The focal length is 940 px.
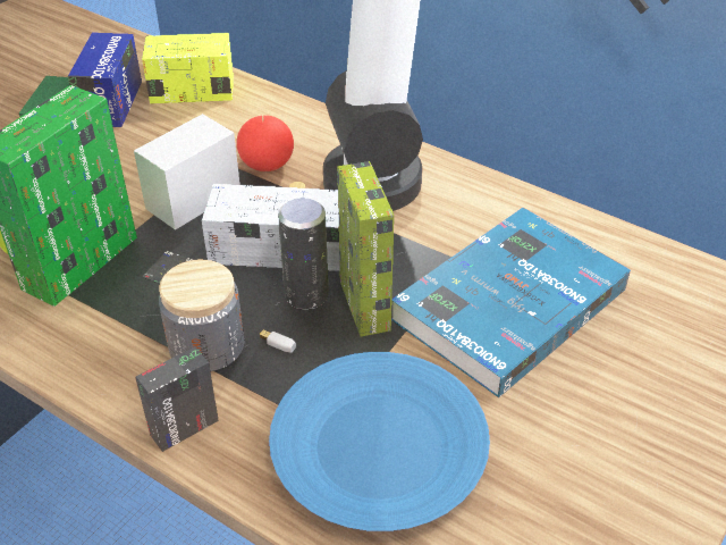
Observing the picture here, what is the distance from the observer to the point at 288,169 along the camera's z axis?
4.357 feet

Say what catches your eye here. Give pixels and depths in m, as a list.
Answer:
- box (188, 68): 1.412 m
- jar (202, 311): 0.989 m
- book (509, 299): 1.091 m

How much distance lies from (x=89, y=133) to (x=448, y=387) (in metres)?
0.494

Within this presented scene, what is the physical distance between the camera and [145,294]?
1.145m

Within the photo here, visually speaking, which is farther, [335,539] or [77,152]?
[77,152]

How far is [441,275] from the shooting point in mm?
1121

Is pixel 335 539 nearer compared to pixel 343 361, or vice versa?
pixel 335 539

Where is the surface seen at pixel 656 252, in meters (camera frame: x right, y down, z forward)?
(0.376, -0.025, 1.201)

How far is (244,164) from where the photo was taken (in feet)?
4.388

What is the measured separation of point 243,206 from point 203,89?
358 millimetres

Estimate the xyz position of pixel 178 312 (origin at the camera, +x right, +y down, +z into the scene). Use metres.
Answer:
(-0.193, 0.042, 0.992)

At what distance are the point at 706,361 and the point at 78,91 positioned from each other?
780mm

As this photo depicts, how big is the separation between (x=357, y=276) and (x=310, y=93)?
0.947 metres

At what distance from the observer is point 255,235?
1.145m

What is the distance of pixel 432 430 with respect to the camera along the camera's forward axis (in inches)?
38.99

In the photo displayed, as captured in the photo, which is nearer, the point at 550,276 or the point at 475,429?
the point at 475,429

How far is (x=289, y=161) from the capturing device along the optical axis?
1341 millimetres

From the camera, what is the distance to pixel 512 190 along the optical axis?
1294 mm
